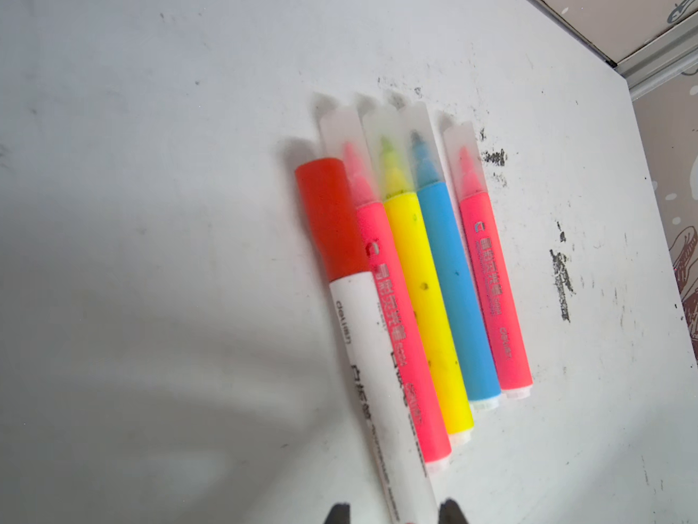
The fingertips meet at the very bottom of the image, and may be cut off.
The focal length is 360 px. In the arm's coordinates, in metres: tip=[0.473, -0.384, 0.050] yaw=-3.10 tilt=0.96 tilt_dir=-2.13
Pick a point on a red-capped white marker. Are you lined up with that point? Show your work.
Red-capped white marker: pixel (375, 387)
Going straight down, the gripper lands at: (327, 500)
Offset right in the image ≈ 0.009 m
Offset up in the image ≈ 0.034 m
Image right, in the arm's axes = (cos(yaw), sin(yaw)) = (cos(-3.10), sin(-3.10)) = (-0.999, -0.042)
Image up, in the arm's axes = (-sin(yaw), cos(yaw)) = (0.042, -0.999)
Move = offset right * image right + offset up * image up = 0.009 * (-0.999, -0.042) + 0.034 * (0.042, -0.999) = (-0.008, -0.034) m
Goal = tip + move = (0.473, -0.384) + (-0.008, -0.034) = (0.465, -0.418) m
Length of the move = sqrt((-0.008)^2 + (-0.034)^2) = 0.035 m
Lined up (within 0.02 m)? 0.035 >= 0.02, so no
